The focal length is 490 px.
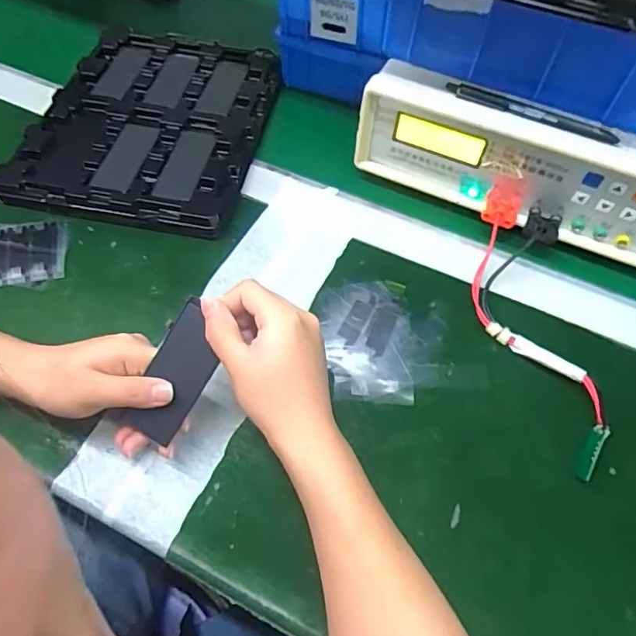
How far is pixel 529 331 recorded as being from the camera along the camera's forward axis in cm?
42.0

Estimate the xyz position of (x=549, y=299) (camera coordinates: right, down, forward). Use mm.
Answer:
(206, -16, 441)

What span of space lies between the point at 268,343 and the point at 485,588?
0.21m

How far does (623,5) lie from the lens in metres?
0.31

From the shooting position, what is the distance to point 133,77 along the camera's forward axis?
539 millimetres

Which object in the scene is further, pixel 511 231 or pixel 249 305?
pixel 511 231

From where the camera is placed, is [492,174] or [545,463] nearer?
[545,463]

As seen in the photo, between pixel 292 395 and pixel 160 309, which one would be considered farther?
pixel 160 309

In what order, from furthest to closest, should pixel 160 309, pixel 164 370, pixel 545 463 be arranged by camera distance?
1. pixel 160 309
2. pixel 545 463
3. pixel 164 370

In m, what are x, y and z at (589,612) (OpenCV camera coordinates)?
(0.169, 0.184, 0.311)

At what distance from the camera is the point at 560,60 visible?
391mm

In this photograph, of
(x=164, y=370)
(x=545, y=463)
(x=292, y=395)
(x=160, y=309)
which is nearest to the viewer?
(x=292, y=395)

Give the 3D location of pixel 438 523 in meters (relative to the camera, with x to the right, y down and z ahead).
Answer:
(0.081, 0.138, 0.332)

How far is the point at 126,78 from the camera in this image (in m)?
0.54

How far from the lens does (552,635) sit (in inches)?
11.97

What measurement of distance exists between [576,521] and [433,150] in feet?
1.04

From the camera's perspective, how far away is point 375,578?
0.833 feet

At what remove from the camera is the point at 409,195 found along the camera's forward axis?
48.4 centimetres

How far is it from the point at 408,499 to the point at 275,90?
17.90 inches

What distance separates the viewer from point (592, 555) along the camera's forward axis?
325mm

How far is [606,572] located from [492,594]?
77 mm

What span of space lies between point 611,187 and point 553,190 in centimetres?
4.3

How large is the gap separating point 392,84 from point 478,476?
1.062ft
